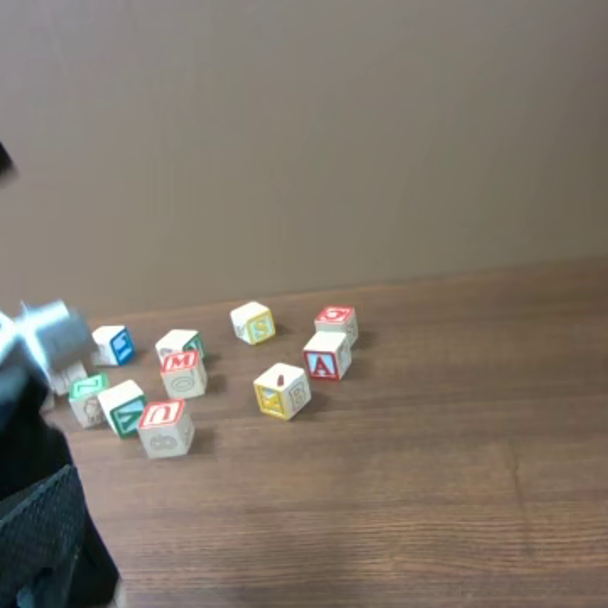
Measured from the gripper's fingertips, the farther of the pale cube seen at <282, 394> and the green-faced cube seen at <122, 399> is the green-faced cube.
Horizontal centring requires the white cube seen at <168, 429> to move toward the right.
